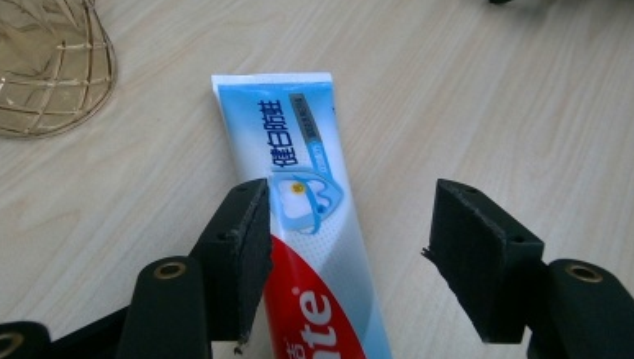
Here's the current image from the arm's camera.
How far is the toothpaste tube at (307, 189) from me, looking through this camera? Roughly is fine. The camera sees the toothpaste tube at (307, 189) at a depth of 5 in.
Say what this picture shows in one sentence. A blue, white and red toothpaste tube lies on a pale wood-grain surface between two black gripper jaws, with part of a wire-framed object at the upper left.
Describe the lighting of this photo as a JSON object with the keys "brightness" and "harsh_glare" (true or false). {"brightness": "moderate", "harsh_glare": false}
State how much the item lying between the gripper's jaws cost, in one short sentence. The photo can't show what it cost.
